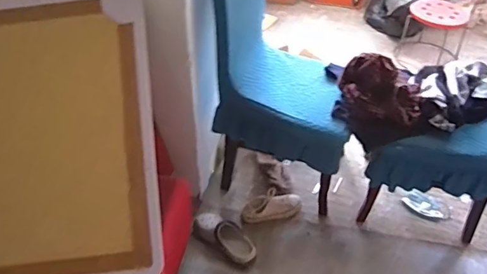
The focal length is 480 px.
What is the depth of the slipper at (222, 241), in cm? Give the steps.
Edge pixels: (197, 215), (255, 260)
Real size parallel to the image plane: about 27.3 cm
Size in pixels = sqrt((255 - 197)^2 + (260 - 215)^2) = 73 px
Distance = focal length * real size / size in pixels = 480 * 27.3 / 73 = 179.5 cm
